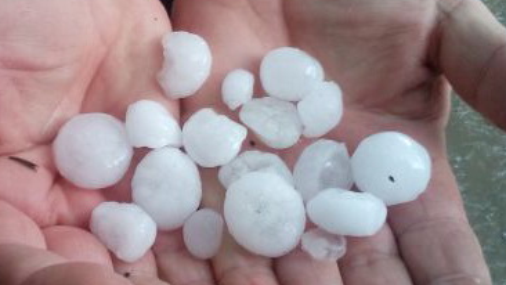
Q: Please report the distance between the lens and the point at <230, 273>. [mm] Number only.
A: 405
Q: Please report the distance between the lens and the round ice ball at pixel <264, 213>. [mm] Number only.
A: 409
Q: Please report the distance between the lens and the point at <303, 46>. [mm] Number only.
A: 446
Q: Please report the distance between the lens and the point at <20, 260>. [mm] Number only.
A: 357
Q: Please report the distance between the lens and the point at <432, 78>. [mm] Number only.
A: 422
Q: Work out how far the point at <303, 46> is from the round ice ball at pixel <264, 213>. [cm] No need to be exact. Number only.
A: 6
